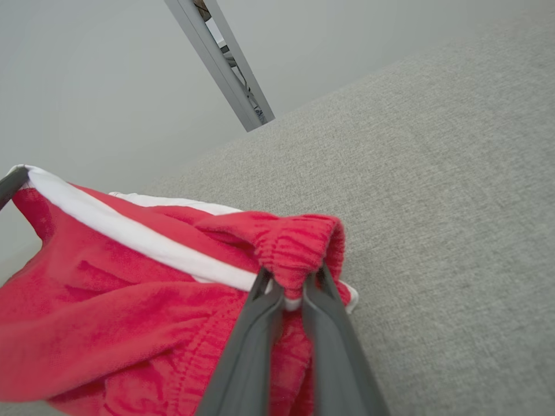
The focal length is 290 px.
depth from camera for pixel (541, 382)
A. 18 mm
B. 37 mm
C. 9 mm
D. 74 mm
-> D
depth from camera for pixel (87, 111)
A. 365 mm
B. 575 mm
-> B
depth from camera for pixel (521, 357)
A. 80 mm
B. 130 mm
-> A
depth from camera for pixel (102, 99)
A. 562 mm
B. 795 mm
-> A
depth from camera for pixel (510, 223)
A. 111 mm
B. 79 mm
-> A
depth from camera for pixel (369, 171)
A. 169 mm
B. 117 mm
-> A
